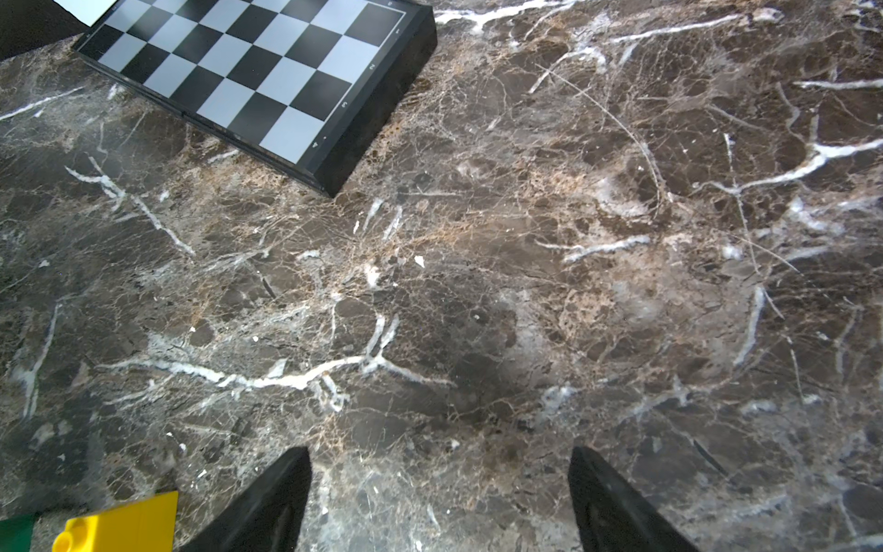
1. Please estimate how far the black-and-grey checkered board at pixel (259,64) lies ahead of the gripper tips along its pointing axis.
20.0cm
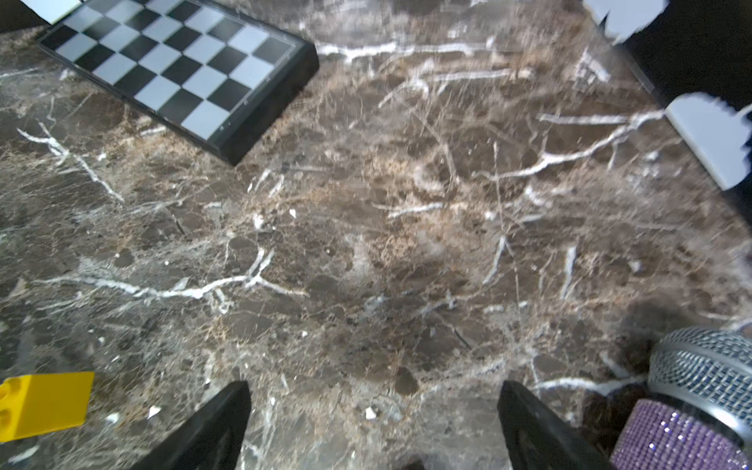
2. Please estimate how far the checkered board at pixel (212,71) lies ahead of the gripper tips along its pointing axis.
23.6cm
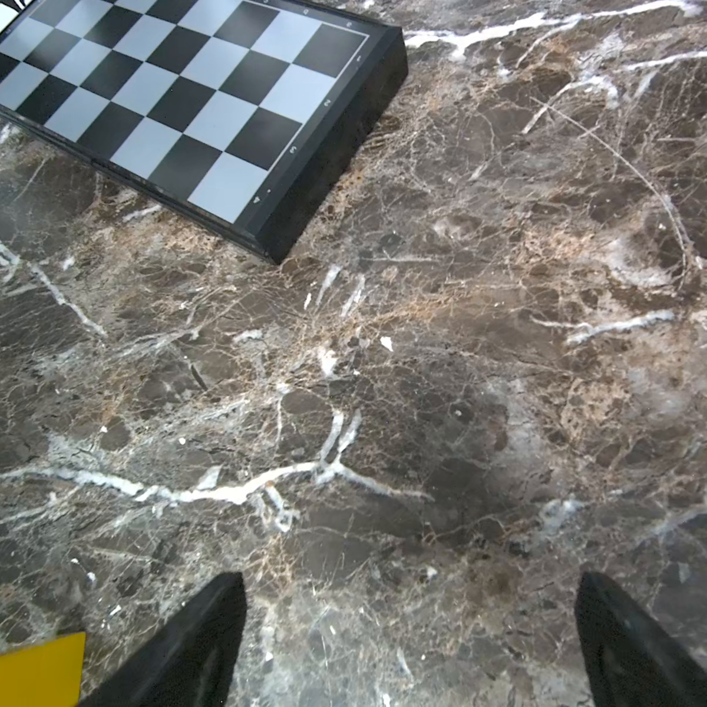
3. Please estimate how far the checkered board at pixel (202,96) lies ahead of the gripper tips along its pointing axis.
20.4cm
